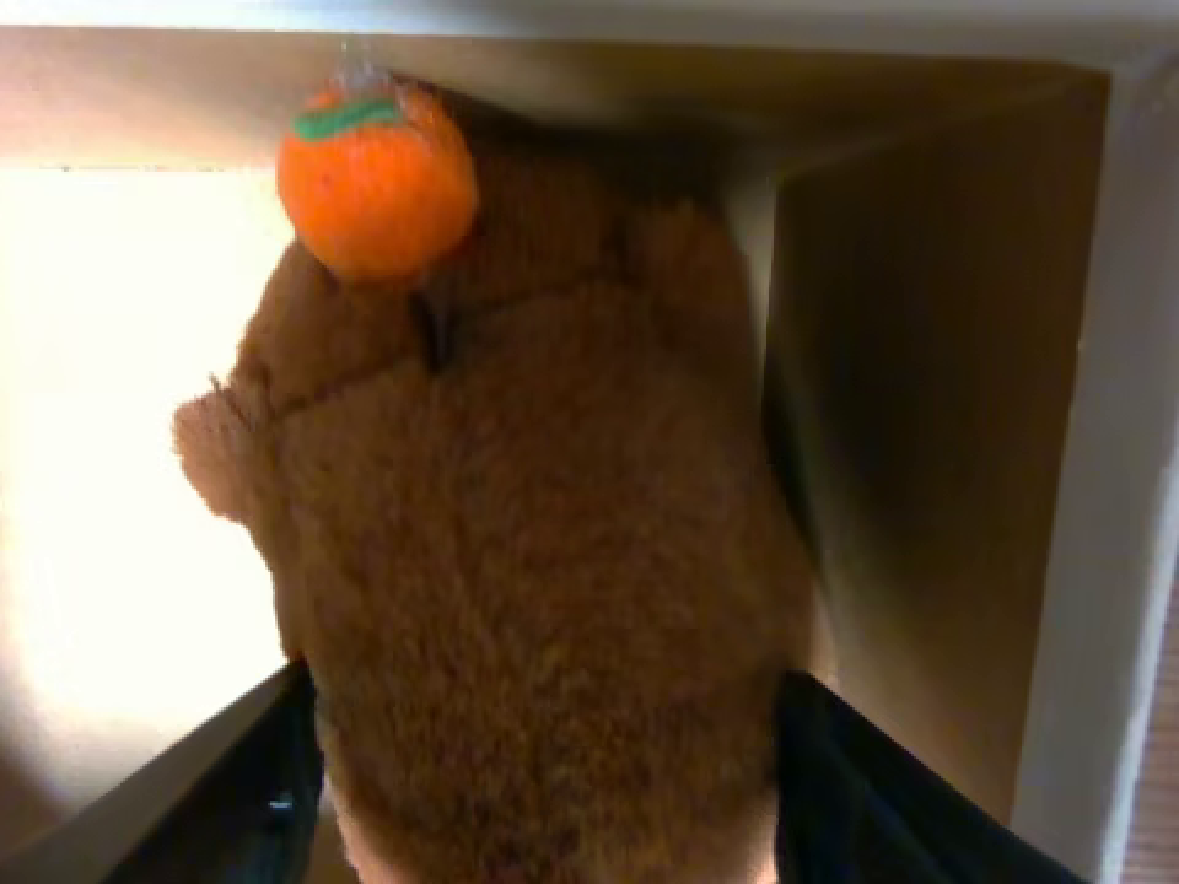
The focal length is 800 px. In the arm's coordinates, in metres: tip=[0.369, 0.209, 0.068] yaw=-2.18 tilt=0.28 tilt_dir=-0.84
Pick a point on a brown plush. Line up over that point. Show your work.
Brown plush: at (482, 457)
Where the gripper would land: (541, 731)
Error right in the picture ≈ -0.006 m
Error up in the picture ≈ 0.033 m
Picture right, in the arm's axes = (cos(yaw), sin(yaw)) = (cos(-2.18), sin(-2.18)) = (-0.572, -0.820)
Picture up, in the arm's axes = (-sin(yaw), cos(yaw)) = (0.820, -0.572)
Move = error right × picture right + error up × picture up = -0.006 × (-0.572, -0.820) + 0.033 × (0.820, -0.572) = (0.030, -0.014) m
Target = tip + move = (0.369, 0.209) + (0.030, -0.014) = (0.399, 0.195) m
Distance to move = √(0.030² + (-0.014)²) = 0.033 m
Lined up before moving (within 0.02 m)? 0.033 ≥ 0.02, so no
